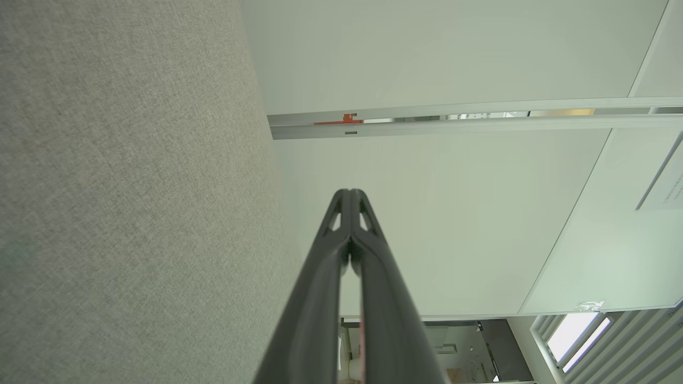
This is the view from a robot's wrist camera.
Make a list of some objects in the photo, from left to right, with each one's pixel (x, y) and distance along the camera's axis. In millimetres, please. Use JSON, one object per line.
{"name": "white partition panel", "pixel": [309, 56], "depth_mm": 652}
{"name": "white partition panel", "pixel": [470, 221], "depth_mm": 910}

